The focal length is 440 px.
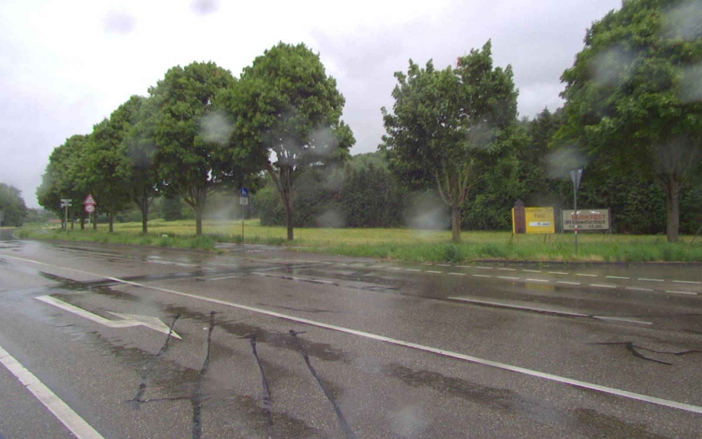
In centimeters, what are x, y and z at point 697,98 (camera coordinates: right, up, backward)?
(1262, 431, -1655)

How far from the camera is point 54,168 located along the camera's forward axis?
55.6m

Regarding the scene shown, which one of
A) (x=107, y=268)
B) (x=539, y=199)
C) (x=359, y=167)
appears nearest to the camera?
(x=107, y=268)

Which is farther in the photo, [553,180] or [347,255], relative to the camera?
[553,180]

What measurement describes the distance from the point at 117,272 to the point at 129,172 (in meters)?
20.7

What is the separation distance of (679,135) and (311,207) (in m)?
52.9

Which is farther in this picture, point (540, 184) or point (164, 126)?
point (540, 184)

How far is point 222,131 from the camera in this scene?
73.1ft

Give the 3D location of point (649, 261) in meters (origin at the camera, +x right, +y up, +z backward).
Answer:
(9.42, -1.30, -14.34)

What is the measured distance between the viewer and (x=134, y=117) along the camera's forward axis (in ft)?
115

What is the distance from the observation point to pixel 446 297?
2127cm

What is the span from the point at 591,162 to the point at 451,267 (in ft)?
34.7

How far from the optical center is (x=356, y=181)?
204 ft

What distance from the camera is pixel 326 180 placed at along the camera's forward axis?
26.7 metres

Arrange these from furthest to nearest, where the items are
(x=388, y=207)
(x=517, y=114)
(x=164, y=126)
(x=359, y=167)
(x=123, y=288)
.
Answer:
1. (x=359, y=167)
2. (x=388, y=207)
3. (x=164, y=126)
4. (x=517, y=114)
5. (x=123, y=288)

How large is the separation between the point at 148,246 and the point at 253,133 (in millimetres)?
8762

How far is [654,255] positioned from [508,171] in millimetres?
7429

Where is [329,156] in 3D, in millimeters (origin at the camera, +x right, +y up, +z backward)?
(-1159, 3206, -22910)

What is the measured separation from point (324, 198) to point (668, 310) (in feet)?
163

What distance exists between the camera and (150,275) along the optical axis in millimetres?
11872

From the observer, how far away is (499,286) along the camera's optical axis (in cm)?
1530

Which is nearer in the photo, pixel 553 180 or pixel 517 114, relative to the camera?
pixel 517 114

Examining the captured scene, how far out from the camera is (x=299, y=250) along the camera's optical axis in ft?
65.2
